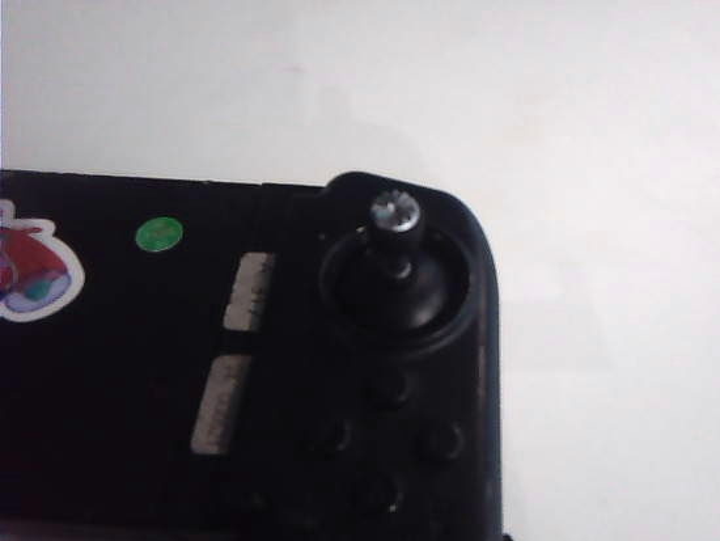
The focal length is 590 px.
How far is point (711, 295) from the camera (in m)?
0.157
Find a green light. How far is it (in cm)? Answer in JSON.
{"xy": [159, 235], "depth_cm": 13.0}
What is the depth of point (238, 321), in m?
0.120
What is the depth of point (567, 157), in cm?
17.7
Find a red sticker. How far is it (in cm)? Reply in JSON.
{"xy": [34, 277], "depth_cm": 12.5}
